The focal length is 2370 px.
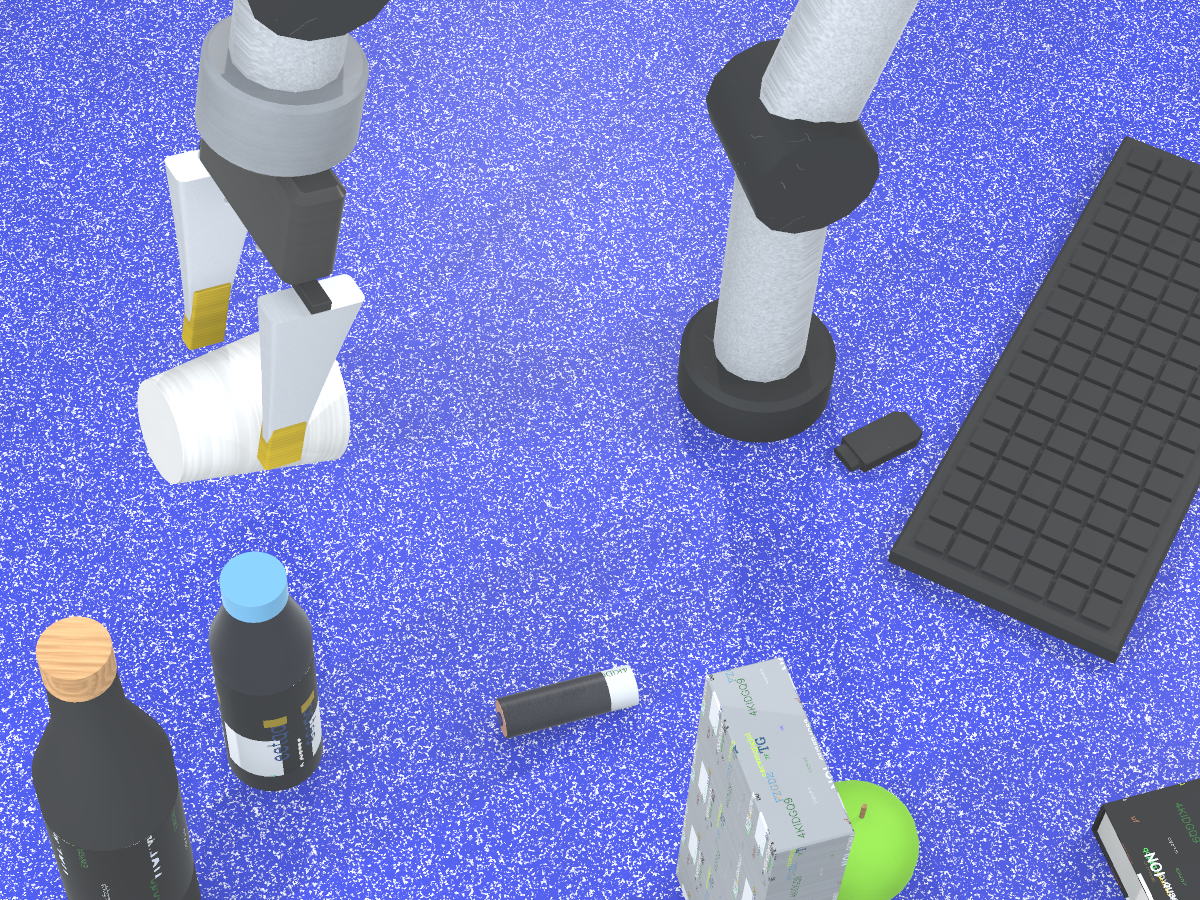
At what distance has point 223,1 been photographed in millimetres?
1510

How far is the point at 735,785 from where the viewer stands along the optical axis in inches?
39.26

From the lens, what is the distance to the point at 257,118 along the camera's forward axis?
1.029 m

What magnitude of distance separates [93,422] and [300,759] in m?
0.258

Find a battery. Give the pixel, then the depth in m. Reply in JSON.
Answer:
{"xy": [567, 701], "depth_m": 1.186}

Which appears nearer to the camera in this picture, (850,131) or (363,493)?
(850,131)

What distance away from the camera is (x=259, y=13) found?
0.982 m

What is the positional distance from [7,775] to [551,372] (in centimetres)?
37.6

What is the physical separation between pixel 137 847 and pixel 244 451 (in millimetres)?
238

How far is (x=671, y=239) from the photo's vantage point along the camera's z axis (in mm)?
1404

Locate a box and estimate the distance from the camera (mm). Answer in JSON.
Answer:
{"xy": [760, 796], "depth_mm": 971}

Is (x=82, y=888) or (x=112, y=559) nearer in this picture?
(x=82, y=888)

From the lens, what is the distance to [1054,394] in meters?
1.327

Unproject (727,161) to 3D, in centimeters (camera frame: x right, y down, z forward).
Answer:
(7.8, -17.6, 144.5)

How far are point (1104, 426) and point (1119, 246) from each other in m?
0.137

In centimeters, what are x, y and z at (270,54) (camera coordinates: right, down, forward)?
(-14.2, -17.0, 101.8)

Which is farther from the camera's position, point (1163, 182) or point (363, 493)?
point (1163, 182)

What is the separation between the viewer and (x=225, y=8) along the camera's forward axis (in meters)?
1.506

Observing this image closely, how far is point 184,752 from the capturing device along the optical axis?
1.181 meters
